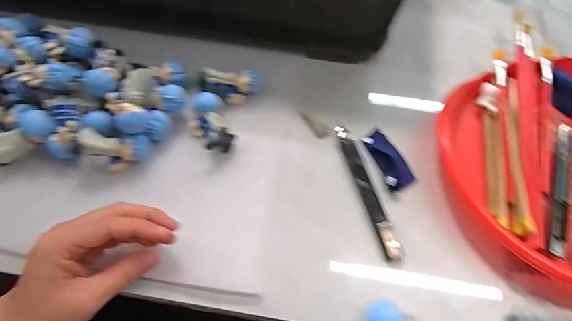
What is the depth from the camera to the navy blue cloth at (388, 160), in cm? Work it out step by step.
Edge pixels: (372, 131), (404, 188)
True size parallel to the image plane ≈ 6.2 cm
Size in the image = sqrt((404 - 372)^2 + (188 - 131)^2) = 65 px
Focal length ≈ 380 px
Distance = focal length * true size / size in the image = 380 * 6.2 / 65 = 36.2 cm
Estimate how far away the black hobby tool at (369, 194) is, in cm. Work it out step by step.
Edge pixels: (340, 125), (397, 260)
True size parallel to the image plane ≈ 13.6 cm
Size in the image = sqrt((397 - 340)^2 + (260 - 125)^2) = 147 px
Distance = focal length * true size / size in the image = 380 * 13.6 / 147 = 35.2 cm
